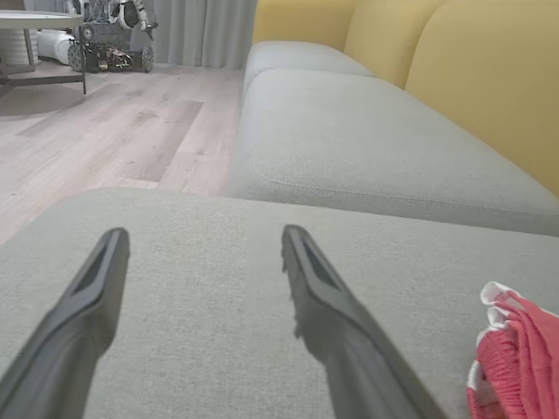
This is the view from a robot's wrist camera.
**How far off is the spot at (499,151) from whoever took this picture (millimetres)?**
991 mm

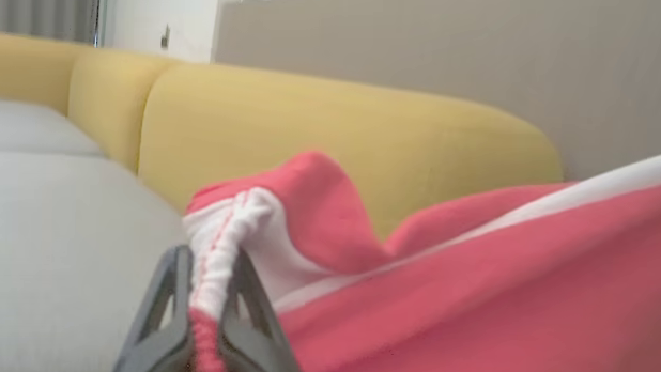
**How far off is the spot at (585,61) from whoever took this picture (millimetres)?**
875 mm

